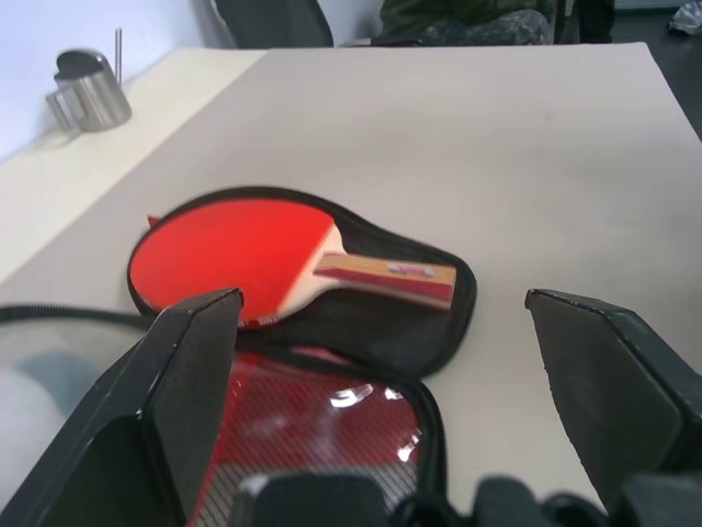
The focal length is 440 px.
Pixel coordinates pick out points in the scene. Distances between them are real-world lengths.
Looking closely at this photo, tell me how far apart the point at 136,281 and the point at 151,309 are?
1.49 inches

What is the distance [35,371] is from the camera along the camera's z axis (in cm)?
21.2

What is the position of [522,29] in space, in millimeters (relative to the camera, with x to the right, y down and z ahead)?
(421, -588, 1062)

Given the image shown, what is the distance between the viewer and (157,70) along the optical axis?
74.6 cm

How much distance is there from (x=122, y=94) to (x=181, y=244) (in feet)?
1.189

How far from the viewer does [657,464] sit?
0.205 feet

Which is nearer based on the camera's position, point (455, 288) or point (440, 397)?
point (440, 397)

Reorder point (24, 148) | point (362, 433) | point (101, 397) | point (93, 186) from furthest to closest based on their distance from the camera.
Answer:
point (24, 148), point (93, 186), point (362, 433), point (101, 397)

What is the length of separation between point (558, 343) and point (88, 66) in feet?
2.155

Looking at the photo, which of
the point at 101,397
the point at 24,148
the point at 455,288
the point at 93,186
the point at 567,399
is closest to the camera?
the point at 101,397

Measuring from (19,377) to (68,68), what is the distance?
0.500m

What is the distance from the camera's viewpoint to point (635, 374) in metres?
0.067

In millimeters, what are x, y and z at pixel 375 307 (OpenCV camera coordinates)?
(16, 29, 300)

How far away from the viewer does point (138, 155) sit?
516 mm

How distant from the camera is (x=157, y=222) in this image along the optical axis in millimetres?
389

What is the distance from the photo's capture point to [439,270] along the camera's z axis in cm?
30.4

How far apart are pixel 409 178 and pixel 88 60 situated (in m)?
0.457

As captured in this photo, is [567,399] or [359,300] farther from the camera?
[359,300]

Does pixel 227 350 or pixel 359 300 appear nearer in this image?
pixel 227 350

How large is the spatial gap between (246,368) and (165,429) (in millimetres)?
188

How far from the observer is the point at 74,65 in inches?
21.52

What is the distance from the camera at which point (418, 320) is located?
11.39 inches

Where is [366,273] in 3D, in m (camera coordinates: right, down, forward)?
(0.010, 0.006, 0.306)
